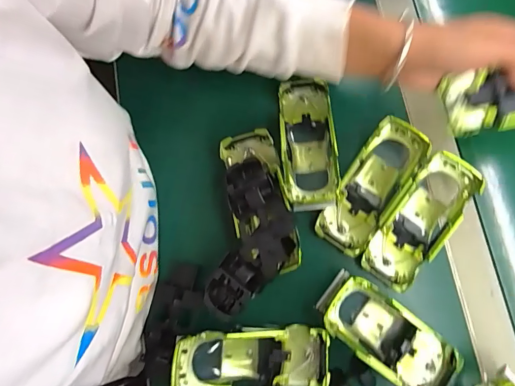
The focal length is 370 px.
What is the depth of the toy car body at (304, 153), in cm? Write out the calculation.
Edges: (302, 78), (313, 210)
Physical span ≈ 13.3 cm
Span in pixels = √((313 - 302)² + (210 - 78)²) = 132 px
Depth = focal length · physical span / span in pixels = 370 · 13.3 / 132 = 37.3 cm
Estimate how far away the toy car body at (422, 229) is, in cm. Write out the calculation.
Edges: (468, 163), (377, 279)
Physical span ≈ 14.0 cm
Span in pixels = √((468 - 377)² + (279 - 163)²) = 147 px
Depth = focal length · physical span / span in pixels = 370 · 14.0 / 147 = 35.2 cm
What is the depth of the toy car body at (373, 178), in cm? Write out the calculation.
Edges: (413, 126), (332, 244)
Physical span ≈ 14.0 cm
Span in pixels = √((413 - 332)² + (244 - 126)²) = 143 px
Depth = focal length · physical span / span in pixels = 370 · 14.0 / 143 = 36.2 cm
